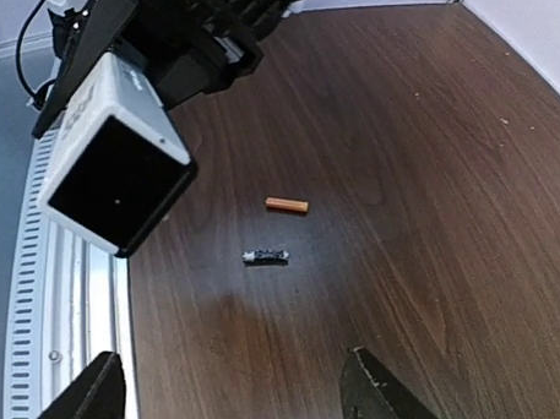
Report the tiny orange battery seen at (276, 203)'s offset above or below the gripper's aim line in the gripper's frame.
13.6 centimetres down
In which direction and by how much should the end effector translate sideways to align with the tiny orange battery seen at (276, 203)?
4.9 centimetres to the right
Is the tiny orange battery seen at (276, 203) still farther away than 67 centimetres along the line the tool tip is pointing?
nope
